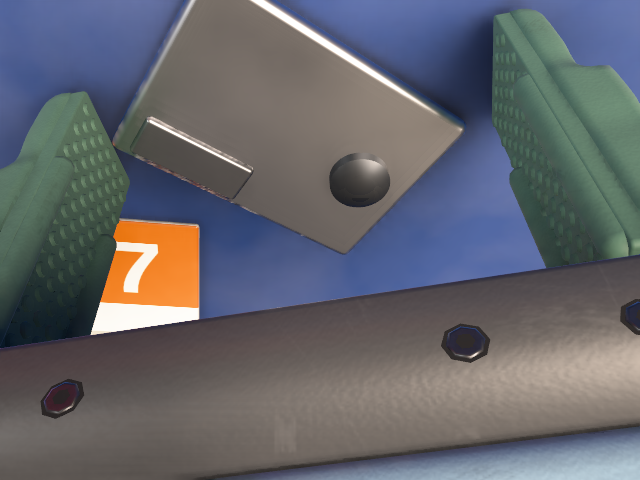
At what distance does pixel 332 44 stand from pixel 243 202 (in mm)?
51

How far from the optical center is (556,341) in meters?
0.061

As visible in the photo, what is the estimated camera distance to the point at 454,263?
0.196 metres

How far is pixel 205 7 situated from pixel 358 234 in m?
0.076

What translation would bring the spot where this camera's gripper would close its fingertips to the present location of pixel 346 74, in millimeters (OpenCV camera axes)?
(12, -6, -6)

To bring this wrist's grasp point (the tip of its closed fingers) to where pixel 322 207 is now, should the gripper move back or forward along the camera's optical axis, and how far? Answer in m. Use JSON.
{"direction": "forward", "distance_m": 0.022}

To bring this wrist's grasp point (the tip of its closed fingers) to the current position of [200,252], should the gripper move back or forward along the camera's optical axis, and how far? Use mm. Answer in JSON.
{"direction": "forward", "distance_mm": 39}

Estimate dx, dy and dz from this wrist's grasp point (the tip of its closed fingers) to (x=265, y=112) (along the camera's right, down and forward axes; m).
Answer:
(-0.007, 0.002, 0.000)

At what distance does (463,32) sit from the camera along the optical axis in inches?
5.64

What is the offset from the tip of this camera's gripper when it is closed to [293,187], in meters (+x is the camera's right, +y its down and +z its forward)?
(-0.001, 0.019, 0.016)

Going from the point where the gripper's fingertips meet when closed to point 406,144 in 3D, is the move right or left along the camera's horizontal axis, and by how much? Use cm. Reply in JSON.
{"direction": "right", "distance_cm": 2.8}

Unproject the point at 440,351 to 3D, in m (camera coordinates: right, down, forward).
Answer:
(0.012, 0.011, 0.062)

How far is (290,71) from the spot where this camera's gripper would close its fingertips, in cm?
0.9

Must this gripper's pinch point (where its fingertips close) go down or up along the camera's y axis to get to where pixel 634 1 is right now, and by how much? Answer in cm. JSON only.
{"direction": "up", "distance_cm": 2.1}

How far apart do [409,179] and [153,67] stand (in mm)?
71

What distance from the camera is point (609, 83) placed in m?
0.108

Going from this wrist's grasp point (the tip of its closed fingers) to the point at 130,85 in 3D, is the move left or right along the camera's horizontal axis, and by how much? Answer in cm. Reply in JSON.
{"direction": "left", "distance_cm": 4.0}

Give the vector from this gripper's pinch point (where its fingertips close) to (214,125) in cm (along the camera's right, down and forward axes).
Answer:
(-2.0, 0.4, 0.2)

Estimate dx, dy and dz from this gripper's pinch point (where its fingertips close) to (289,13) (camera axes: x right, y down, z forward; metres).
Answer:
(-0.001, -0.017, -0.015)

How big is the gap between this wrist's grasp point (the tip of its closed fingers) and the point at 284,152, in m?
0.014
